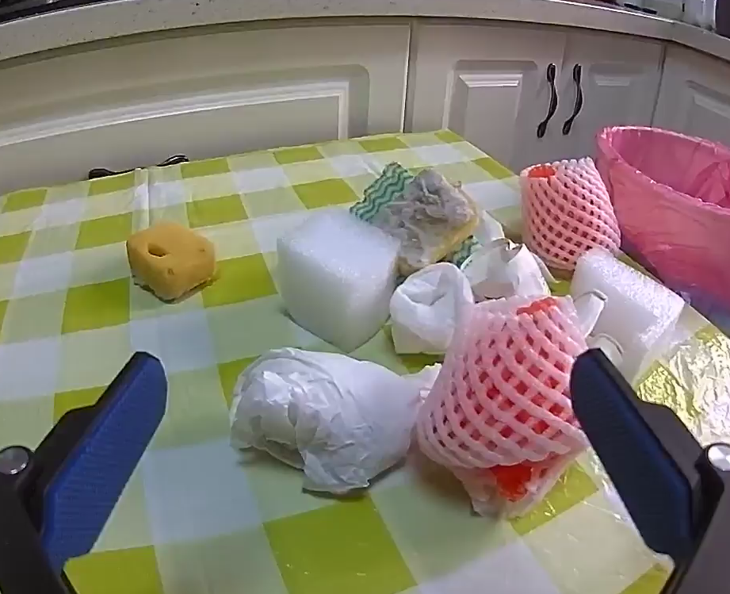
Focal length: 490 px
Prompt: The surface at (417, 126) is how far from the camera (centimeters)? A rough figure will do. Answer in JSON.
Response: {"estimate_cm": 67}

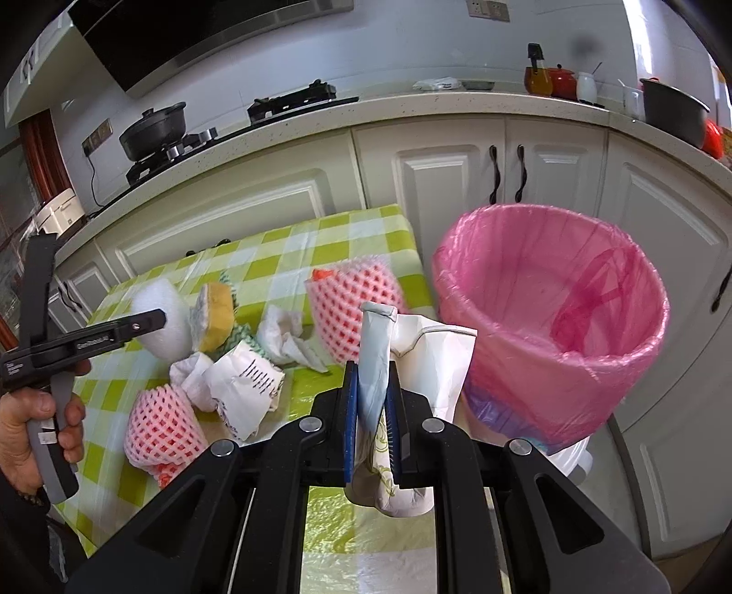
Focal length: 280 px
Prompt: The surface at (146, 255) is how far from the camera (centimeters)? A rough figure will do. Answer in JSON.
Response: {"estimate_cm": 56}

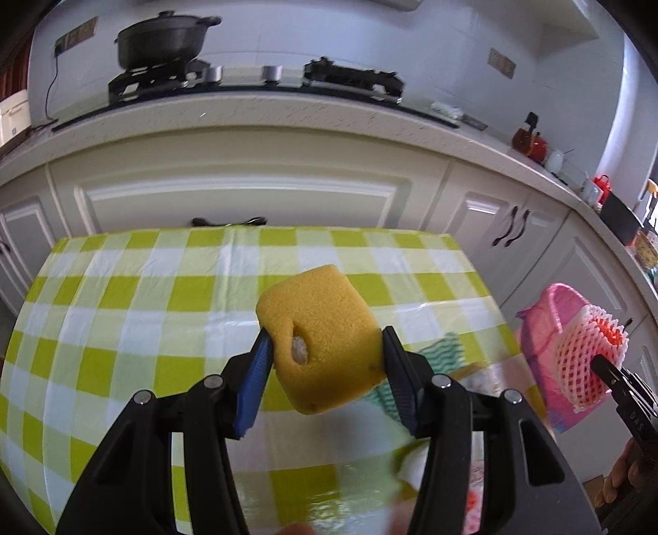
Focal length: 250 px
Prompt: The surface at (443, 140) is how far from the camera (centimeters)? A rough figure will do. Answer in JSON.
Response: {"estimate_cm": 33}

